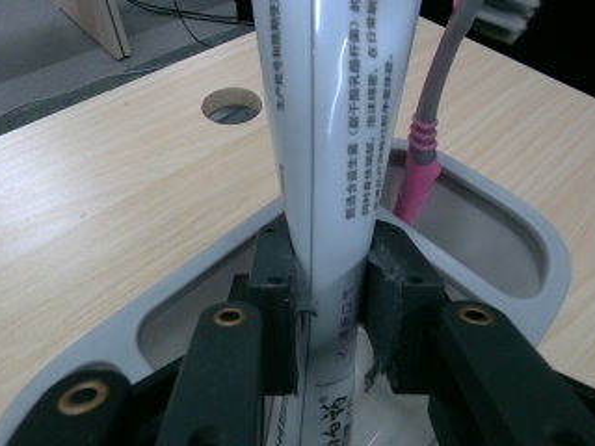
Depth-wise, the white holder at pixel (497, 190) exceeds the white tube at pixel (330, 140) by 53 millimetres.
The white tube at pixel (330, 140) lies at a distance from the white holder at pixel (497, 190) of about 79 millimetres.
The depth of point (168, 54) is 1523 millimetres.
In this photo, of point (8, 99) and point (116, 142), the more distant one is point (8, 99).
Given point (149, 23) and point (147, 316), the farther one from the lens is point (149, 23).
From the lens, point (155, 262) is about 240 millimetres away.
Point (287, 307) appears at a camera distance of 77 millimetres.
